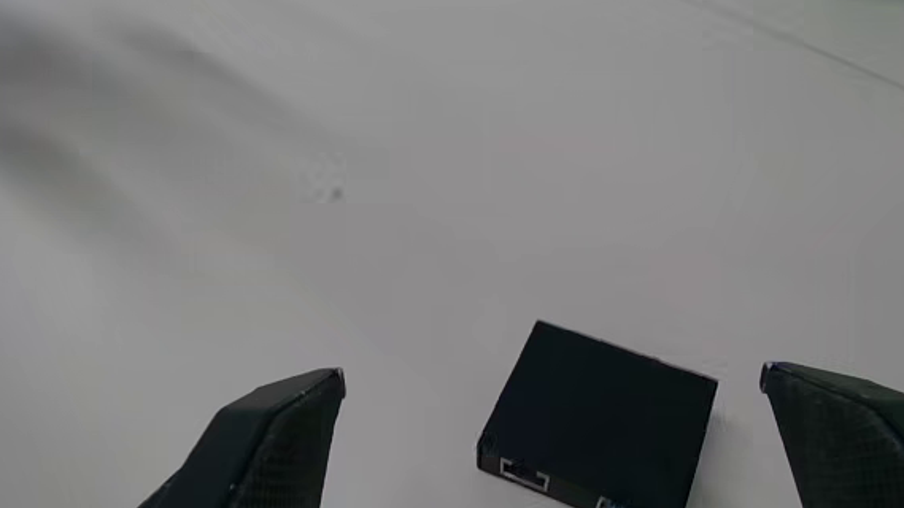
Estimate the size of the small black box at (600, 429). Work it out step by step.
Physical span ≈ 5.3 cm
Edges: (502, 395), (697, 463)
Span in the image = √((697 - 502)² + (463 - 395)²) = 207 px
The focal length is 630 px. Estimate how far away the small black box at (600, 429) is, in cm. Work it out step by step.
Distance from the camera = focal length × physical span / span in the image = 630 × 5.3 / 207 = 16.1 cm
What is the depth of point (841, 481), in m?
0.079
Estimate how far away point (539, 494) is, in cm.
17.4
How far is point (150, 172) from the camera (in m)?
0.261
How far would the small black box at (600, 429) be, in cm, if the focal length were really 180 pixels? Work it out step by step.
Distance from the camera = focal length × physical span / span in the image = 180 × 5.3 / 207 = 4.6 cm
